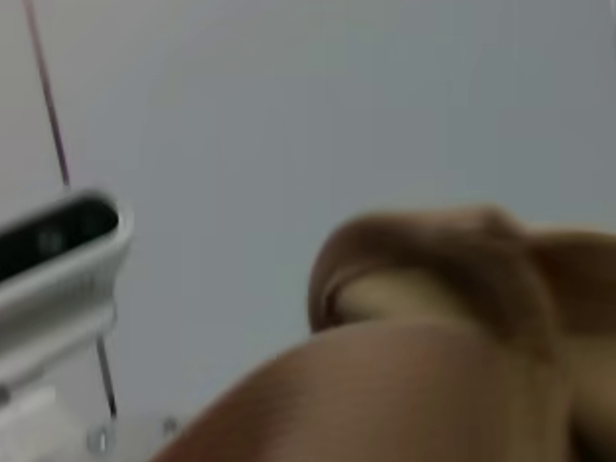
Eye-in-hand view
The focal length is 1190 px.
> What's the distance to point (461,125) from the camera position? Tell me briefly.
I'd estimate 32.6 inches.
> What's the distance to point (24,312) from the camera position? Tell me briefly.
I'd estimate 14.6 inches.
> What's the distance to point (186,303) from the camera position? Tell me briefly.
I'd estimate 31.7 inches.
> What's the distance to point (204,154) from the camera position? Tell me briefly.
I'd estimate 31.5 inches.
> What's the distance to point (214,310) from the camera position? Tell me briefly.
I'd estimate 31.9 inches.
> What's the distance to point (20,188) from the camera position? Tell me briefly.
I'd estimate 30.8 inches.
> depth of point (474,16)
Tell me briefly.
It's 32.4 inches away.
